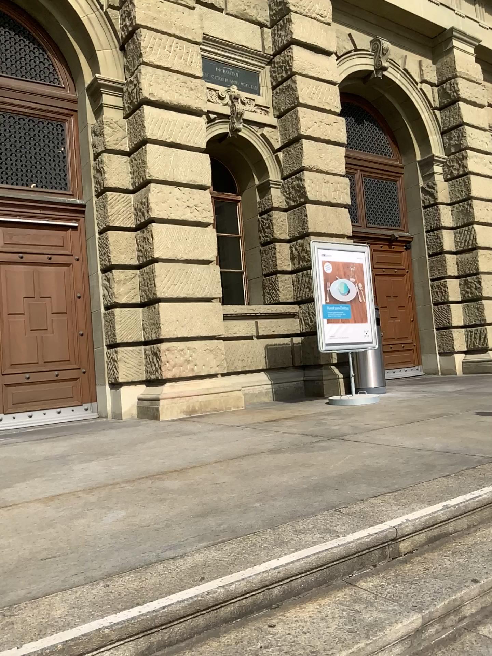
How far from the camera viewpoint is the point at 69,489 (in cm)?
315

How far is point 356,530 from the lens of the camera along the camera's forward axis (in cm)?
208

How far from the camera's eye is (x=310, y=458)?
3.43 meters

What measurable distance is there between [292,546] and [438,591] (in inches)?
20.0

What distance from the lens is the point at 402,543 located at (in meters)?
2.19

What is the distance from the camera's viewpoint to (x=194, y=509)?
2.49 metres

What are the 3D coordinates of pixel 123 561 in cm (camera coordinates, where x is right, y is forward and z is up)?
(-43, 193, -85)

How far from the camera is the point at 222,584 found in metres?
1.69

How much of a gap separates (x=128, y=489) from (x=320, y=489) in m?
1.06

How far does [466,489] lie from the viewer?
8.00 ft

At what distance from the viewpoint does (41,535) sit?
2299mm

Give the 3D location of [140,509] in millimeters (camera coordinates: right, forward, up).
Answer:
(-485, 2551, -883)

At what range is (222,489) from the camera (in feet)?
9.27

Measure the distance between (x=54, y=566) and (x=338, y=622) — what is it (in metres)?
1.00

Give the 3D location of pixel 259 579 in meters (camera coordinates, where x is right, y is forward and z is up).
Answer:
(0.04, 1.74, -0.82)
